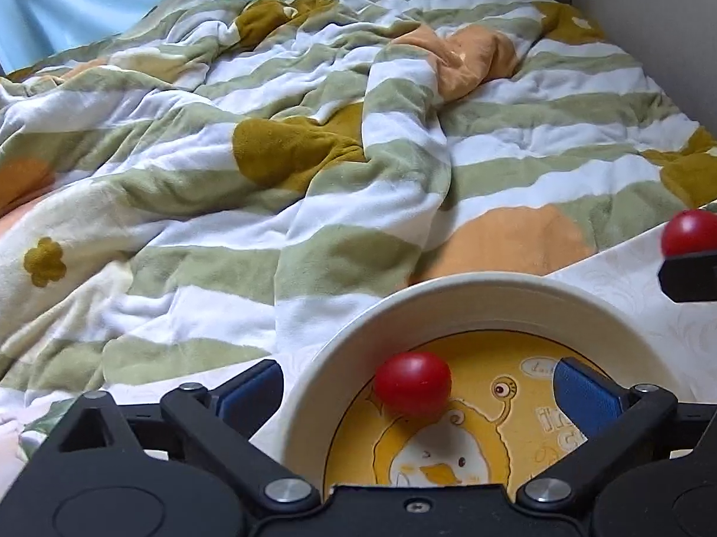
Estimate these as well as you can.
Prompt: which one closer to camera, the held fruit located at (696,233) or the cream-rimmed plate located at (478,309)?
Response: Going with the held fruit.

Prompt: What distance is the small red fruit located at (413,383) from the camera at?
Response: About 186 millimetres.

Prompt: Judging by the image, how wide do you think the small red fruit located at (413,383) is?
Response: Best guess: 35 millimetres.

